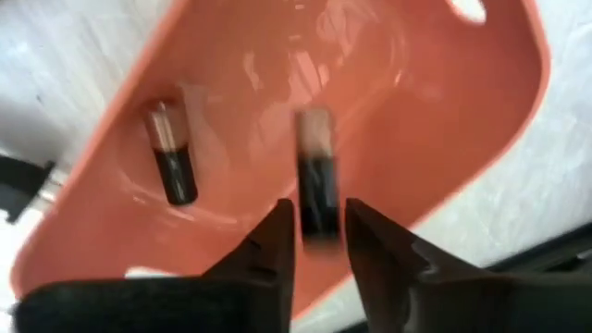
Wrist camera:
The scene depth at point (78, 174) is 0.092 metres.
Between point (70, 206) and point (50, 178), the more distant from the lens is point (50, 178).
The scene depth at point (504, 119) is 0.095 metres.
